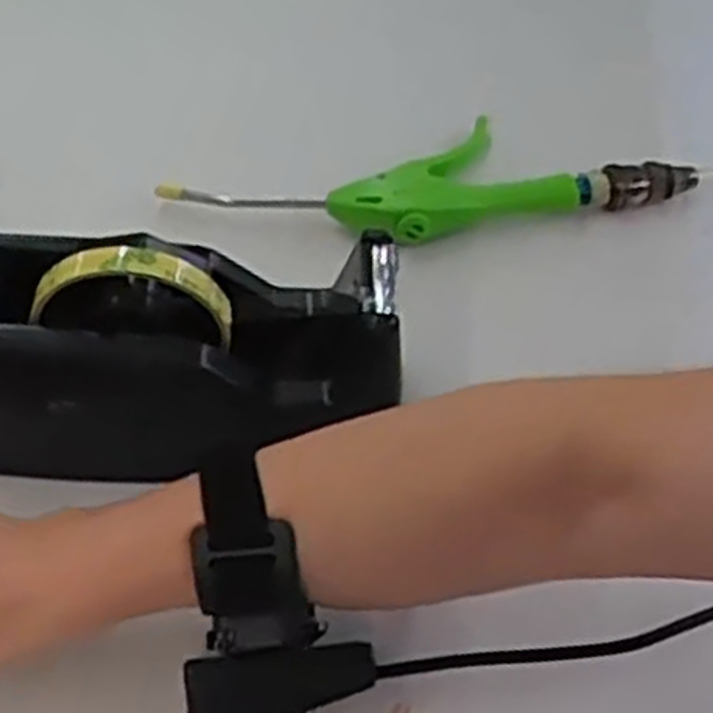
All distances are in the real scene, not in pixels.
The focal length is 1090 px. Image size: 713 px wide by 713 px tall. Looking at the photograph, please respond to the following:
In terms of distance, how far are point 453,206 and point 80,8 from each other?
77.2cm

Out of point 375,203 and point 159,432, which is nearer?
point 159,432

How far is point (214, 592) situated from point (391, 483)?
0.074m

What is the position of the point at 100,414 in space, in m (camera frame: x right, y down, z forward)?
(-0.105, 0.024, 0.442)

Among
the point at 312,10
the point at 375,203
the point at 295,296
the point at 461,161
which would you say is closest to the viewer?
the point at 295,296

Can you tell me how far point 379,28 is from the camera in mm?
1012

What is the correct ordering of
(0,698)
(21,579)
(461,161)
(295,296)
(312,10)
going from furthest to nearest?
(312,10), (461,161), (295,296), (0,698), (21,579)

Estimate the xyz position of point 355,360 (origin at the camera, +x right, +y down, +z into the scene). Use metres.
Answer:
(-0.001, 0.002, 0.447)

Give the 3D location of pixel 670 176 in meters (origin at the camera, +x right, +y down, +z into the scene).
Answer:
(0.163, -0.094, 0.585)

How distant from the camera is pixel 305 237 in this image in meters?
0.576

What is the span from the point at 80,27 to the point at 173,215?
71.3cm

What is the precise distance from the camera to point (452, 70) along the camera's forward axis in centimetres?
107.6

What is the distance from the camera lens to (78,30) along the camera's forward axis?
3.954 ft

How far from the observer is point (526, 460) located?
0.358 metres

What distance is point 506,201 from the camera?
1.888 feet

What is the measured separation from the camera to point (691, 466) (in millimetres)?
349

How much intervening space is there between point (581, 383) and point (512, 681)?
4.80 inches

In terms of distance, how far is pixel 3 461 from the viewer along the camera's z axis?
1.550ft

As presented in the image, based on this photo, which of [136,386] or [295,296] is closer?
[136,386]

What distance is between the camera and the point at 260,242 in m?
0.579

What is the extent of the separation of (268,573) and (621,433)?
127mm

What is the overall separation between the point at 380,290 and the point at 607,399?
11.1 centimetres
